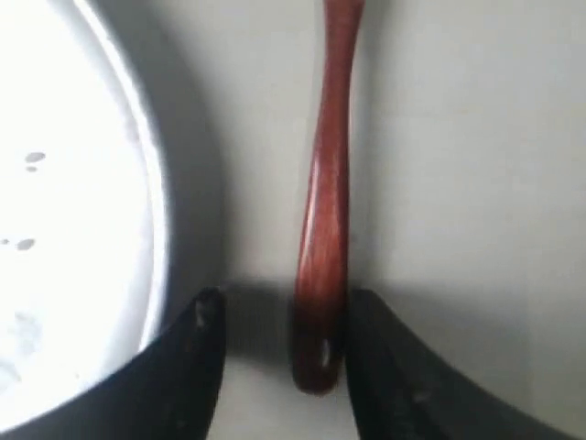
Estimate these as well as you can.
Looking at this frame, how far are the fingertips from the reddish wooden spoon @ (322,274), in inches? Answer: 0.6 inches.
